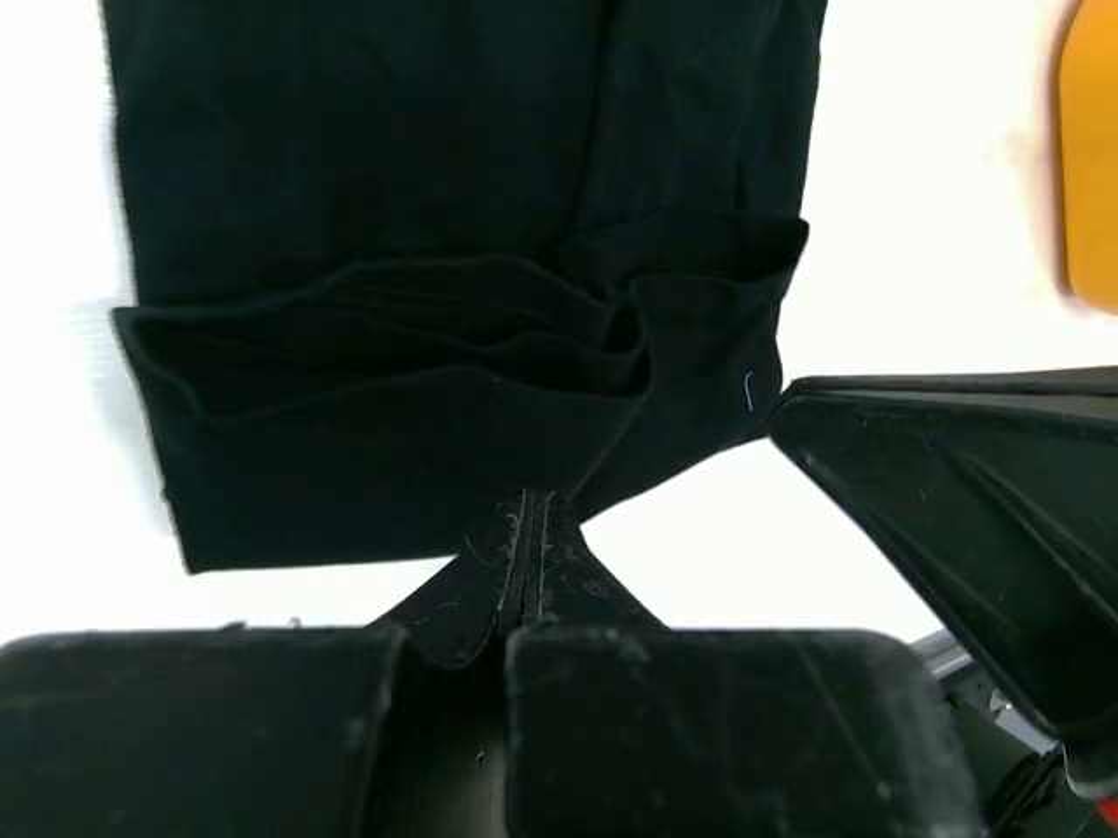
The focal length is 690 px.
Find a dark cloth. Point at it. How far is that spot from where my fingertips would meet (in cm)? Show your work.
Where the fingertips would meet: pixel (537, 503), depth: about 14.9 cm
Dark cloth: pixel (467, 248), depth: about 20.4 cm
Ahead = object depth - fingertip depth = 20.4 - 14.9 = 5.5 cm
Right of the fingertips: about -2.3 cm
Down from the fingertips: about -7.0 cm
Straight-line distance = sqrt(ahead^2 + right^2 + down^2) = sqrt(5.5^2 + (-2.3)^2 + (-7.0)^2) = 9.2 cm
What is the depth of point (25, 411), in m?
0.165
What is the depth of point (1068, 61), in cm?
31.2
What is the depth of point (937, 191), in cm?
30.7
